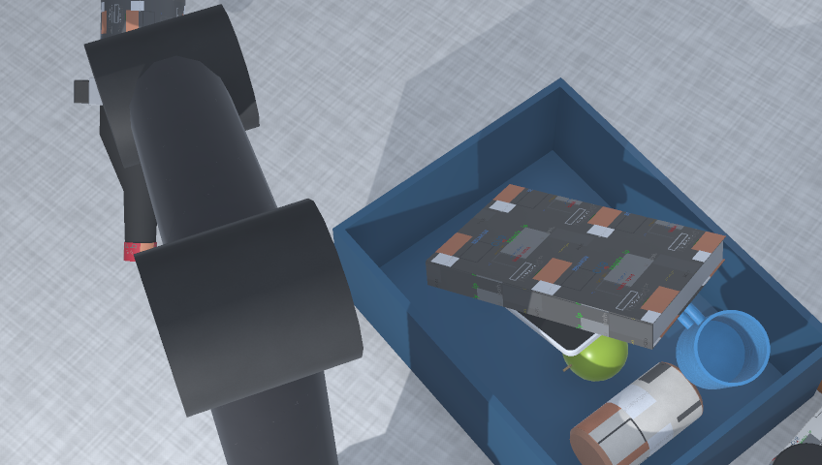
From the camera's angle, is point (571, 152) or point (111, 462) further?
point (571, 152)

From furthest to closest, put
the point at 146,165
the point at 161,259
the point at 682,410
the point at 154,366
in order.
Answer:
the point at 154,366 → the point at 682,410 → the point at 146,165 → the point at 161,259

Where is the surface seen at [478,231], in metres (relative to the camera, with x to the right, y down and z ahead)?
(0.066, -0.001, 1.469)

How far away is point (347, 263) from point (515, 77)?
0.355 m

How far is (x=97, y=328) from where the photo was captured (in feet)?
5.133

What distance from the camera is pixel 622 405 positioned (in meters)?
1.440

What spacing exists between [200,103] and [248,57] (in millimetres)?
777

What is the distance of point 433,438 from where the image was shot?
4.906 feet

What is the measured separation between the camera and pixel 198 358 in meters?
0.788

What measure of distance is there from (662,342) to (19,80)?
79.2cm

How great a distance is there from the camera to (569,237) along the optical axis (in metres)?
1.445

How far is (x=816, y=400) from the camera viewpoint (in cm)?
151.2

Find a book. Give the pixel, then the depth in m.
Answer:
(578, 263), 1.404 m

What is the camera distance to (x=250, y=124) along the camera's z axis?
1.089 meters

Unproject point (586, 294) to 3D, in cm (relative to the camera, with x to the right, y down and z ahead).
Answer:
(16.0, 5.7, 135.9)

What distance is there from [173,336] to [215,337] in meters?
0.022

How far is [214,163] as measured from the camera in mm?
907

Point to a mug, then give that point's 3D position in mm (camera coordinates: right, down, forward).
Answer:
(721, 348), at (301, 112, 1451)

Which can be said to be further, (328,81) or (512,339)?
(328,81)
